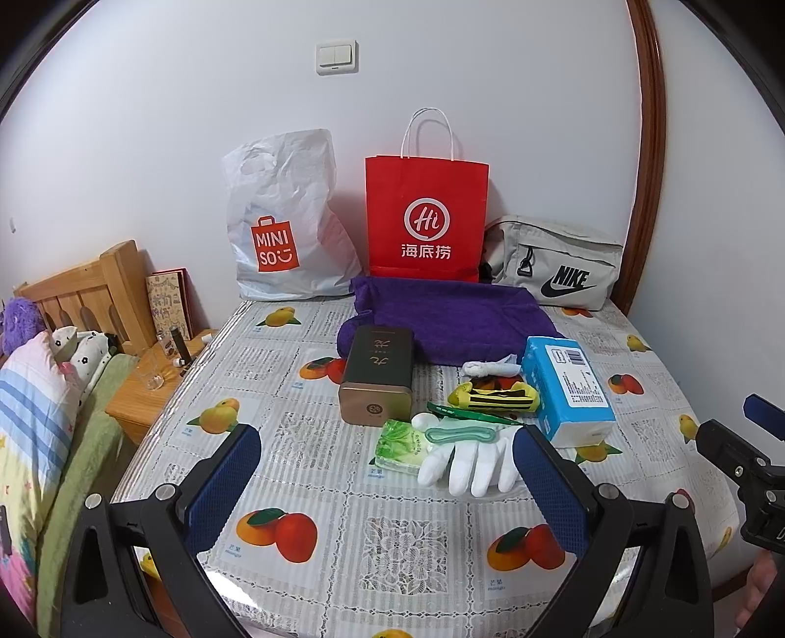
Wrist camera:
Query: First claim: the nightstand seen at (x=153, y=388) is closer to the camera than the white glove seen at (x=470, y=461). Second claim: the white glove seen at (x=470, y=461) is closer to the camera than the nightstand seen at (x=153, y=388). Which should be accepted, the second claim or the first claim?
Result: the second claim
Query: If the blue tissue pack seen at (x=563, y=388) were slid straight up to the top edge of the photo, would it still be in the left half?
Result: no
